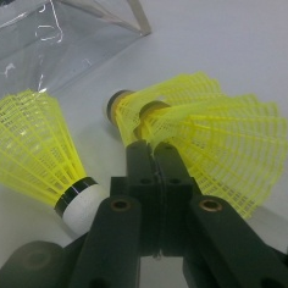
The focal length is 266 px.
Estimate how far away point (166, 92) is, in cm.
14.6
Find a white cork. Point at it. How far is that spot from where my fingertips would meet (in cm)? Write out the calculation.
Where the fingertips would meet: at (146, 166), depth ≈ 11.2 cm
White cork: at (84, 202), depth ≈ 12.9 cm
Ahead = object depth - fingertip depth = 12.9 - 11.2 = 1.7 cm
Right of the fingertips ≈ -2.8 cm
Down from the fingertips ≈ 1.9 cm
Total distance = sqrt(ahead^2 + right^2 + down^2) = sqrt(1.7^2 + (-2.8)^2 + 1.9^2) = 3.8 cm
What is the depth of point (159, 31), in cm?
26.7
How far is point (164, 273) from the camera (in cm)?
12.4
